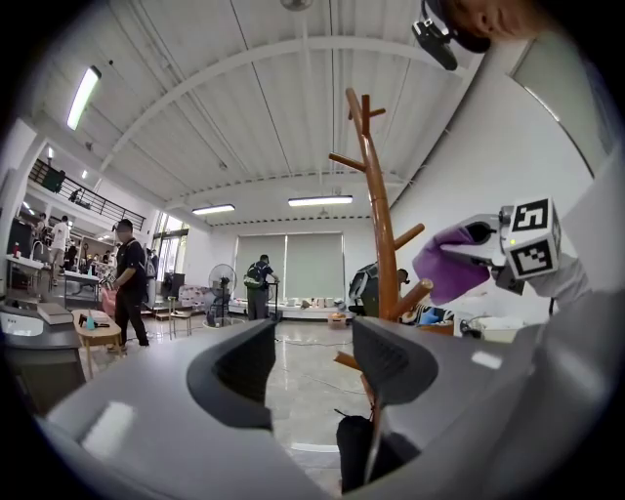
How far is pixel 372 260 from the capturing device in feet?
12.803

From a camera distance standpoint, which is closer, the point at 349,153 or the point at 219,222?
the point at 349,153

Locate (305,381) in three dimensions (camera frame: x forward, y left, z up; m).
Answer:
(1.225, 0.104, -1.388)

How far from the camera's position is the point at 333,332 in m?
2.787

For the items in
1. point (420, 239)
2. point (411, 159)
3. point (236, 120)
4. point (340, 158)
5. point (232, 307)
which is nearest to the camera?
point (340, 158)

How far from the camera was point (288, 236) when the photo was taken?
13.934 feet

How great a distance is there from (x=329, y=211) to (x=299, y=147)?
2.055 meters

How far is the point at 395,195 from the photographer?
258.7 centimetres

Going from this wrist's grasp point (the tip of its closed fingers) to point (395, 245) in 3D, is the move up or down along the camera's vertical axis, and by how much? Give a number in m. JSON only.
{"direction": "up", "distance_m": 0.058}

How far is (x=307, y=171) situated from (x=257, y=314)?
2.730m

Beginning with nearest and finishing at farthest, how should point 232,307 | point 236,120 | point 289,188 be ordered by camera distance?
1. point 236,120
2. point 289,188
3. point 232,307

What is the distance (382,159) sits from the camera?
1956 millimetres

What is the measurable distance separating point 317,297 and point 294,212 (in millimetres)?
2366

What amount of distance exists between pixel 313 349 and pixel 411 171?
3.178 metres

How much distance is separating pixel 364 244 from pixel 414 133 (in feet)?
9.677

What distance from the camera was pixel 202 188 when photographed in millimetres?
2492

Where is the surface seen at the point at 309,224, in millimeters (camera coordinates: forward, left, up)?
(4176, 172, 700)

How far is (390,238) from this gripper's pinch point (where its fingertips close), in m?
0.186

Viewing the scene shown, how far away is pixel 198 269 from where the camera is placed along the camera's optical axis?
4025 mm

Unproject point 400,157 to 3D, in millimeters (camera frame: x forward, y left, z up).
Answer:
(1851, -1307, 1388)

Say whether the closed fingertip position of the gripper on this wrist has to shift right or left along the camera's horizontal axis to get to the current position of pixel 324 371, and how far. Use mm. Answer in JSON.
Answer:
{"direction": "right", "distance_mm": 104}

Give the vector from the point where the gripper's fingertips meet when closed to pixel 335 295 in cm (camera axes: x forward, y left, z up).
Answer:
(379.3, -54.9, -123.5)

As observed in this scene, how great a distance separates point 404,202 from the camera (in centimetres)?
253.3

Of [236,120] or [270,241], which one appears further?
[270,241]

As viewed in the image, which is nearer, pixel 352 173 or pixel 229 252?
pixel 352 173

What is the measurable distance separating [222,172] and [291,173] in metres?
1.218

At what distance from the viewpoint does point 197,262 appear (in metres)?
4.067
